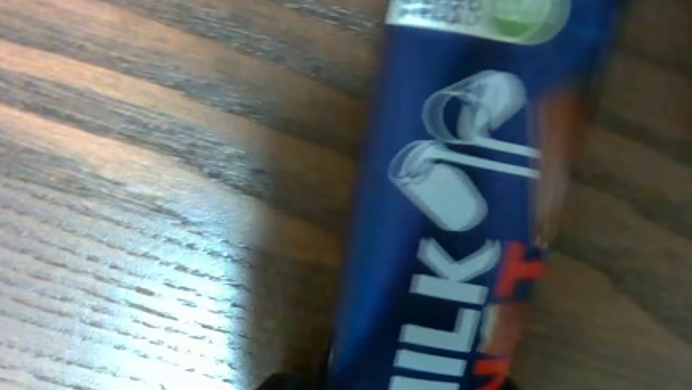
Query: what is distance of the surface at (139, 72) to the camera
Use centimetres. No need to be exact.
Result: about 9 centimetres
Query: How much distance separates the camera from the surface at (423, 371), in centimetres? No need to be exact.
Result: about 7 centimetres
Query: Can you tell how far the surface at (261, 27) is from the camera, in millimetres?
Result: about 85 millimetres
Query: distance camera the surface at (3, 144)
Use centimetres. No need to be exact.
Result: about 9 centimetres
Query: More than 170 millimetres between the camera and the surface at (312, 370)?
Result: no
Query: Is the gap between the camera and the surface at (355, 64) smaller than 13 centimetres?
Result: yes
